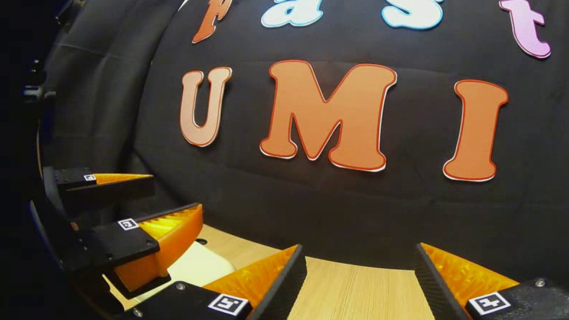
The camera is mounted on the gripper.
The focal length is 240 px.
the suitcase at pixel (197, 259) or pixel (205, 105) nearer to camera Pretty sure it's the suitcase at pixel (197, 259).
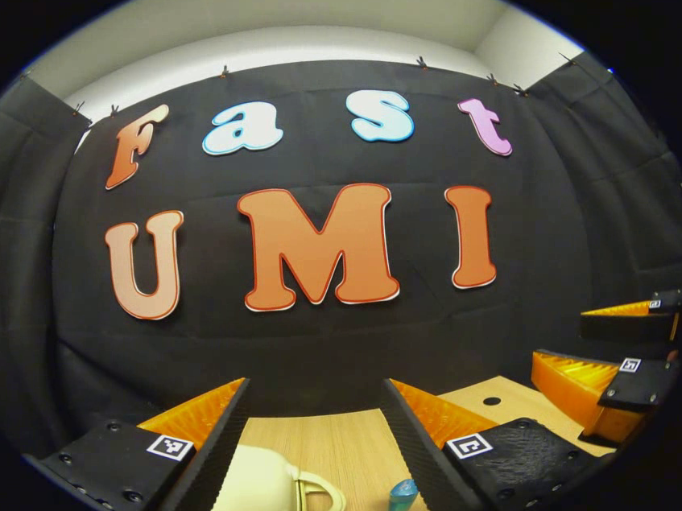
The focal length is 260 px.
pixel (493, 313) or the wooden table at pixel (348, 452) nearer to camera Pretty sure it's the wooden table at pixel (348, 452).
